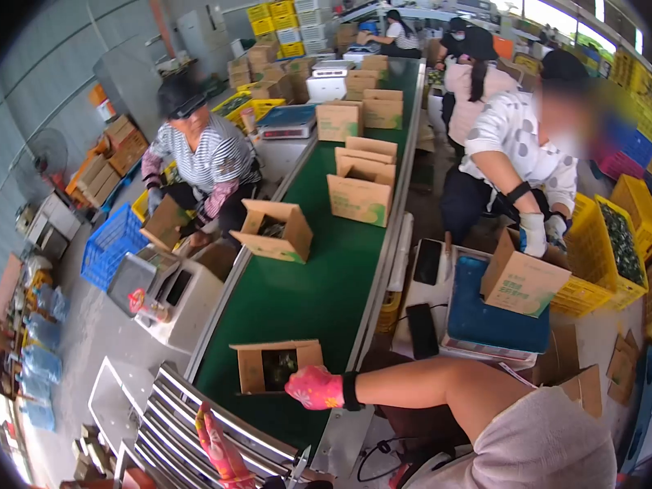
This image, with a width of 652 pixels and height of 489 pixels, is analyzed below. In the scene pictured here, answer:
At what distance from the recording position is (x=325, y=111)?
1.035 metres

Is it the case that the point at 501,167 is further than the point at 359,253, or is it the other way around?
the point at 359,253

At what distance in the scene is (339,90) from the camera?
2.212 meters

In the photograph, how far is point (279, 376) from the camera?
496mm

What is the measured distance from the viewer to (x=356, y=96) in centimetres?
141.6

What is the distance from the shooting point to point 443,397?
0.264 metres

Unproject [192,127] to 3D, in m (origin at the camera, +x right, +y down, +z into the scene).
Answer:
(-0.486, -0.428, 0.748)

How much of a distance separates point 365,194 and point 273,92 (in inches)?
74.40

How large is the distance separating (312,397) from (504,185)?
60.4 cm

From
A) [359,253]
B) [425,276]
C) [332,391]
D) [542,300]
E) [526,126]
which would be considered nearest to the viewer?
[332,391]

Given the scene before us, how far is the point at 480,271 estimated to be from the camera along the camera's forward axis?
2.063 feet

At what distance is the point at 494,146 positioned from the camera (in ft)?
1.591

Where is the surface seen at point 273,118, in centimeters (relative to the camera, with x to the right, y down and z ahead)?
(-33.6, -80.4, 142.7)

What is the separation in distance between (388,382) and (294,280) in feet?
1.837

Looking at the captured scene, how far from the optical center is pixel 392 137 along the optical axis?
1.225m

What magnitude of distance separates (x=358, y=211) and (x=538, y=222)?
1.745 ft

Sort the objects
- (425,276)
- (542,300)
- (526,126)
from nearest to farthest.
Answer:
(542,300) → (526,126) → (425,276)

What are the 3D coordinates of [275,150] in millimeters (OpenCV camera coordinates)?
(-326, -608, 1514)

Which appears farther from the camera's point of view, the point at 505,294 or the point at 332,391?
the point at 505,294

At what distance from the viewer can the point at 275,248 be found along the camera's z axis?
717 millimetres

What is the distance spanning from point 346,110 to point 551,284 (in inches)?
39.54

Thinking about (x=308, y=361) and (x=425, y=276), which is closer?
(x=308, y=361)

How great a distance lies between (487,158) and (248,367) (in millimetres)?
741
